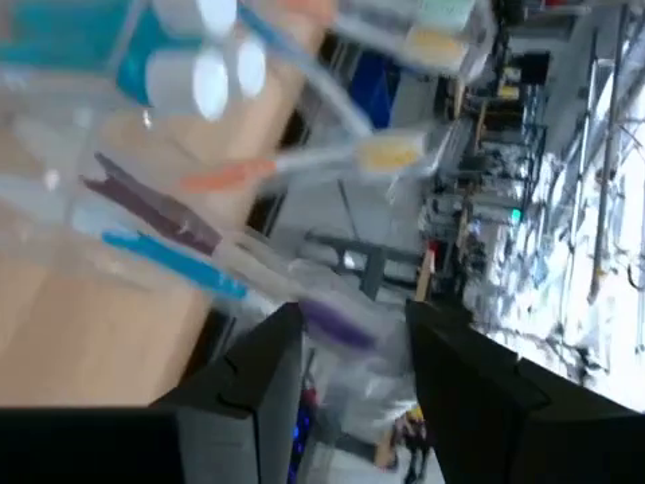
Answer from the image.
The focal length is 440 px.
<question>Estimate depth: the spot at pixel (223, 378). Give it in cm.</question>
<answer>approximately 6.5 cm</answer>
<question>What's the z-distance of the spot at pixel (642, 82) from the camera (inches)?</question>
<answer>approximately 151.1 in</answer>
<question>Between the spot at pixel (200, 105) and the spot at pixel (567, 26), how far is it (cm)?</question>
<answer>approximately 528.0 cm</answer>
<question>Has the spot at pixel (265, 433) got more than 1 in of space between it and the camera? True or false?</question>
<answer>true</answer>
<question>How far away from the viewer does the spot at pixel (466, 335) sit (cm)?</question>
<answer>approximately 8.4 cm</answer>
